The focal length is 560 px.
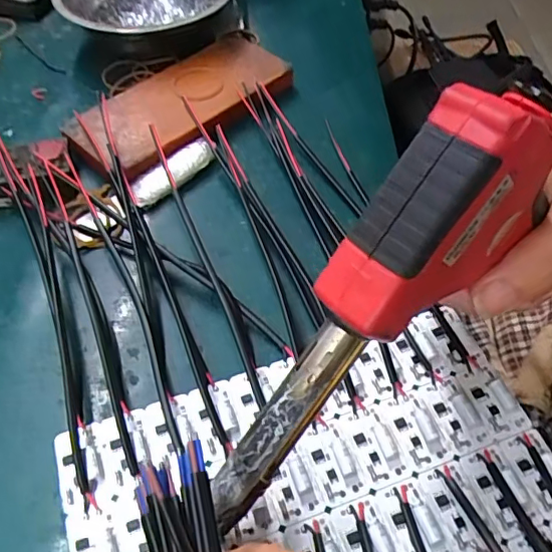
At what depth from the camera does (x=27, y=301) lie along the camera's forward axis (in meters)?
0.287

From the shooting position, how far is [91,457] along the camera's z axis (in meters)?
0.233

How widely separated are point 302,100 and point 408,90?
33.3cm

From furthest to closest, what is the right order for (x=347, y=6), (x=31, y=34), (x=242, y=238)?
(x=347, y=6), (x=31, y=34), (x=242, y=238)

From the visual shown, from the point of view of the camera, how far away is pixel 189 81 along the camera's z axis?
14.47 inches

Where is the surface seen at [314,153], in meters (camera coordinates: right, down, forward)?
(0.025, -0.078, 0.358)

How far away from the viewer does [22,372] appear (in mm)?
264

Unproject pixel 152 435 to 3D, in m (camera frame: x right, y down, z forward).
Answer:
(-0.054, 0.069, 0.245)

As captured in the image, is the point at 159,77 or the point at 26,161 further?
the point at 159,77

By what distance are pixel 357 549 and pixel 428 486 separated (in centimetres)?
3.9

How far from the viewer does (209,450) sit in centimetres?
24.1

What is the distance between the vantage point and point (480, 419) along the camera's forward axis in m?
0.250

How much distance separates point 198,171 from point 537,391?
0.781ft

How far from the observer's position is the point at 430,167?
16.9 centimetres

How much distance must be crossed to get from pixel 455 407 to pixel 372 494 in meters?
0.055

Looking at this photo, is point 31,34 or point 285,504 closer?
point 285,504

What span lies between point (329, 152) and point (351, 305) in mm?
207

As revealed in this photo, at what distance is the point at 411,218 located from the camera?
6.64 inches

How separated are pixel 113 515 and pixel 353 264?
14.3cm

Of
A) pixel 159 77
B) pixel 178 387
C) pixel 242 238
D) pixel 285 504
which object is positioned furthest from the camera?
pixel 159 77

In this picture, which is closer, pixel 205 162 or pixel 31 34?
pixel 205 162

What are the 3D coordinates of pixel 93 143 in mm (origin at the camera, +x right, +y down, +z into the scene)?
(-108, -79, 333)

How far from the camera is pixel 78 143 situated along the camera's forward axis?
338 mm
